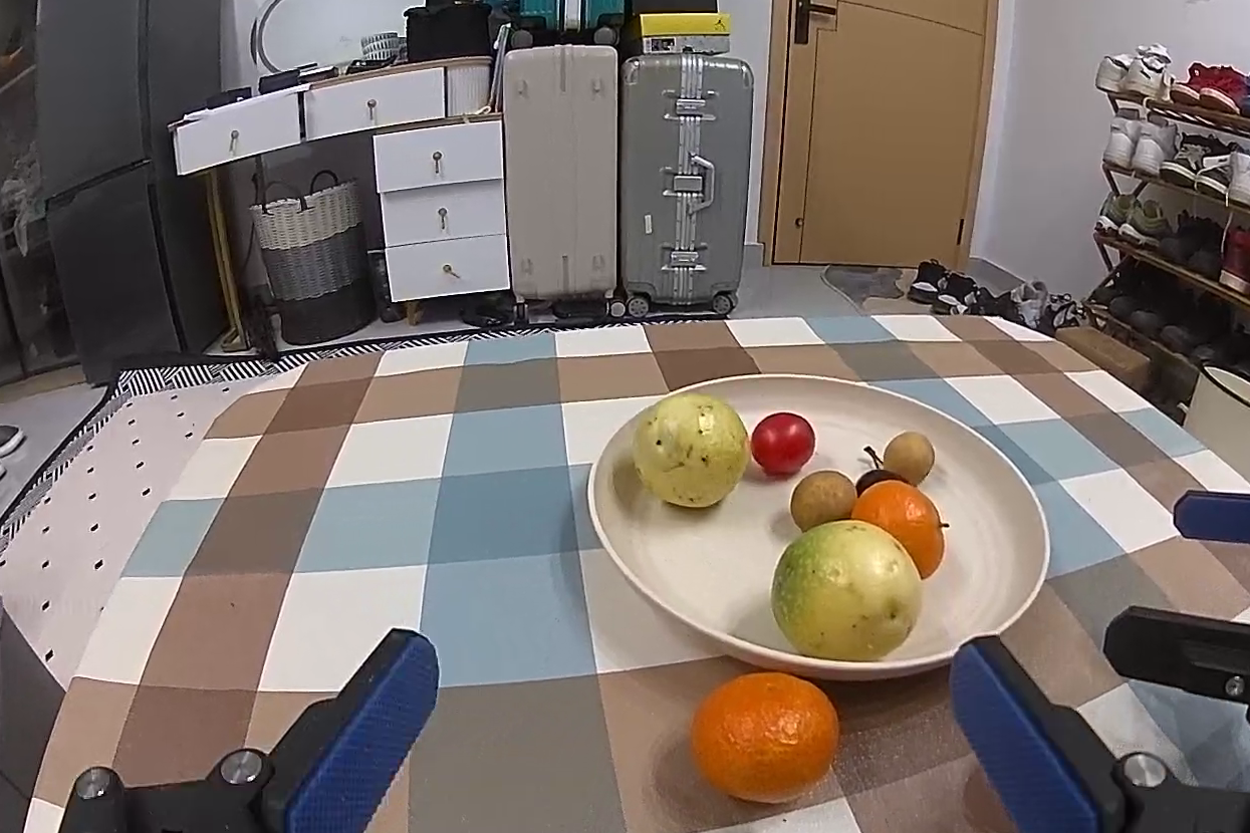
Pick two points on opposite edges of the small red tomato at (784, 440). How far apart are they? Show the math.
Actual size ≈ 3.1 cm
Edges: (758, 467), (805, 420)
Size in pixels = √((805 − 758)² + (467 − 420)²) = 66 px
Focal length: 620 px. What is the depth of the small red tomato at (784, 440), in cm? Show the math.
Depth = focal length × actual size ÷ size in pixels = 620 × 3.1 ÷ 66 = 29.1 cm
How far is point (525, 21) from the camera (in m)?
1.253
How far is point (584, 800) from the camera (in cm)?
15.7
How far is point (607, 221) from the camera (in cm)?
154.8
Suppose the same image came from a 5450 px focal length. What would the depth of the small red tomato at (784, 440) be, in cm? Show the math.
Depth = focal length × actual size ÷ size in pixels = 5450 × 3.1 ÷ 66 = 256.0 cm
